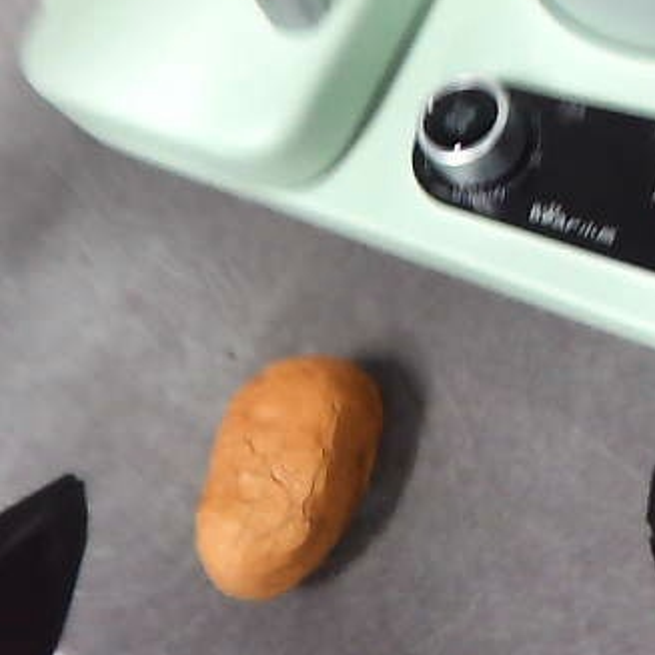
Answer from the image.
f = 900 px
**Question:** Measured only along the gripper's pointing direction, how far away from the fingertips is the potato near x=291, y=473 (cm)? Digits only.
**Answer:** 16.6

**Question:** teleop check: sideways distance from claw to the potato near x=291, y=473 (cm)? Digits only. Positive means right.
**Answer:** -2.7

